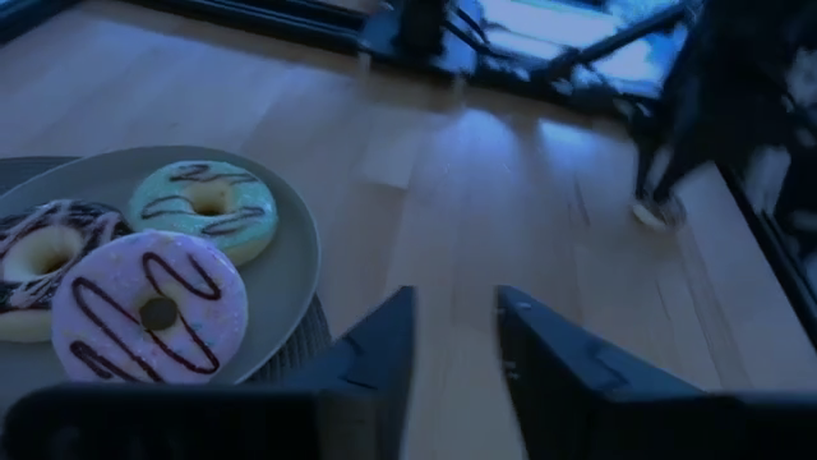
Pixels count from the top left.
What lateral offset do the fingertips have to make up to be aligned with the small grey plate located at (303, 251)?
left by 82mm
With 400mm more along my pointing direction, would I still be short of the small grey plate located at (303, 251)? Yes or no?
no
